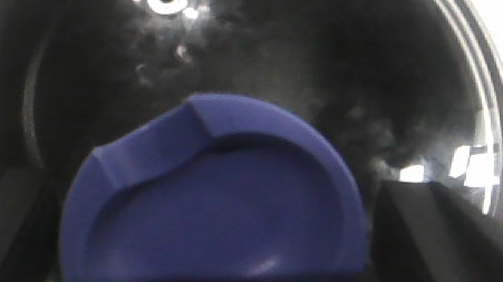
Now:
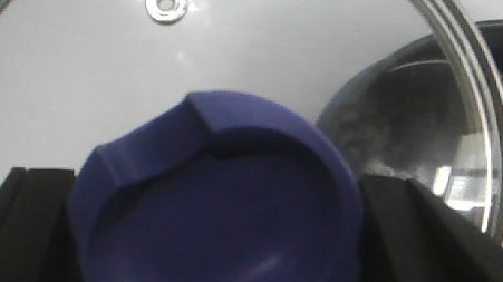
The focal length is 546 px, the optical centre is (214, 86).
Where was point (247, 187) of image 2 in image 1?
moved
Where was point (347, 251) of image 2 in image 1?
on the gripper
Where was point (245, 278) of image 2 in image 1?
moved
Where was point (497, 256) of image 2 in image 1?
on the gripper
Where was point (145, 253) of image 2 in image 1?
moved
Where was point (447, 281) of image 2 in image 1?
on the gripper
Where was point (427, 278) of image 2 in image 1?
on the gripper
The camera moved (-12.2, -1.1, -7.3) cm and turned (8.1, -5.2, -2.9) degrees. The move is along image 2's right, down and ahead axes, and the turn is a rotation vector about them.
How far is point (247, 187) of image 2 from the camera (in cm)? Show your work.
Same point in image 1: it moved, so can't triangulate
Estimated depth ≈ 10.2 cm
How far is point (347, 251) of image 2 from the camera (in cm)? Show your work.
Same point in image 1: it moves with the camera, so can't triangulate
Estimated depth ≈ 9.8 cm
